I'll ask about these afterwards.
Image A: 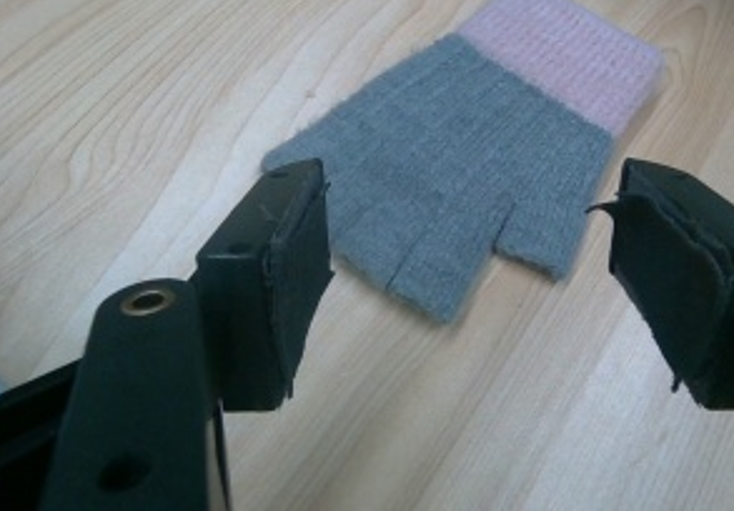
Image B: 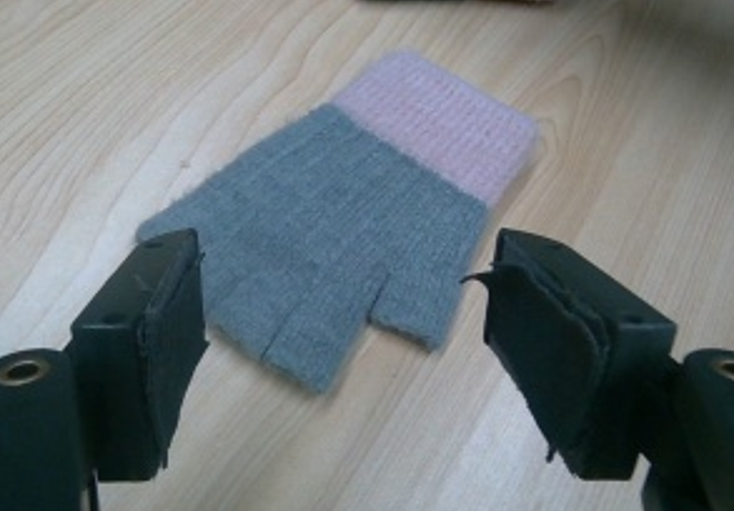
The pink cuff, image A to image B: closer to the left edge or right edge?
Left edge.
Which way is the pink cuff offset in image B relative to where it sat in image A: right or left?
Left.
